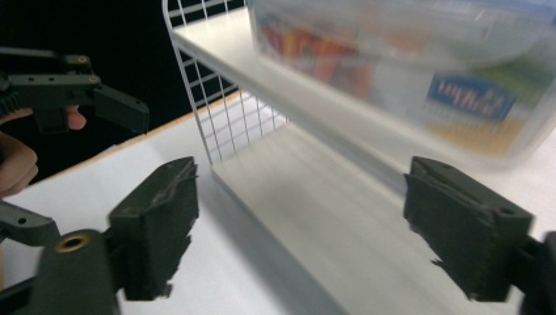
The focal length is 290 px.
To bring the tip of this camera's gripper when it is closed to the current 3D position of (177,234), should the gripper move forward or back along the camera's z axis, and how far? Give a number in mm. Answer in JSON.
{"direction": "back", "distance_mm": 37}

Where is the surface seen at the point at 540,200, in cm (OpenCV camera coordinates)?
(10.4, 1.7, 11.2)

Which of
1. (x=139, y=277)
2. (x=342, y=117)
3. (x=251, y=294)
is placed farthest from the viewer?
(x=251, y=294)

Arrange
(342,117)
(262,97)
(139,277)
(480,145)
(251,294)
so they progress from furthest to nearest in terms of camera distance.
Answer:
1. (251,294)
2. (262,97)
3. (342,117)
4. (480,145)
5. (139,277)

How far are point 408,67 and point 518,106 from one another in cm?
4.4

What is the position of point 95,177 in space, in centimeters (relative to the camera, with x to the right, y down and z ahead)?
(-27.3, 3.1, 42.4)

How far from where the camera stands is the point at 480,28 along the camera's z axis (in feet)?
0.326

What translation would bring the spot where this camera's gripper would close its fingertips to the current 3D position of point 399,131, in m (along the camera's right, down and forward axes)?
(0.054, -0.019, 0.033)

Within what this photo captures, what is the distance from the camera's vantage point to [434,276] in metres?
0.275

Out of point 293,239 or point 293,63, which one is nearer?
point 293,63

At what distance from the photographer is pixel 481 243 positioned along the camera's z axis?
0.066m

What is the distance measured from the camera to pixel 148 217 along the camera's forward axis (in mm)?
62

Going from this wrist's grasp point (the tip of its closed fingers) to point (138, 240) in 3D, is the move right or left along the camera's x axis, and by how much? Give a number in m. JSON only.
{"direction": "left", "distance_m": 0.039}

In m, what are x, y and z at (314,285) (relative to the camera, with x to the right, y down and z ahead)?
(0.038, 0.132, 0.293)

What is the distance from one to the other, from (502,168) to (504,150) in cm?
1.0

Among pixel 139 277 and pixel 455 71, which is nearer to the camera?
pixel 139 277

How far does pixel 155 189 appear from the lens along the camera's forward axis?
7.1cm

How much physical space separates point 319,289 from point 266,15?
25.5 centimetres

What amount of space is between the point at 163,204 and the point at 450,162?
11.4 cm

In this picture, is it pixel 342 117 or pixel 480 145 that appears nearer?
pixel 480 145

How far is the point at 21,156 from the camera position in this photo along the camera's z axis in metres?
0.215

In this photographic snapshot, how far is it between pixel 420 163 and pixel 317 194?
26.9 centimetres

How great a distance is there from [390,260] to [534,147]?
203 mm

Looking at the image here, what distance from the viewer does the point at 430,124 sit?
0.132 meters

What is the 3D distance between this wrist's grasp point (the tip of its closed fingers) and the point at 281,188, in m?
0.256

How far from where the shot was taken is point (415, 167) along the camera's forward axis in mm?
90

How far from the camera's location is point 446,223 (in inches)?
3.04
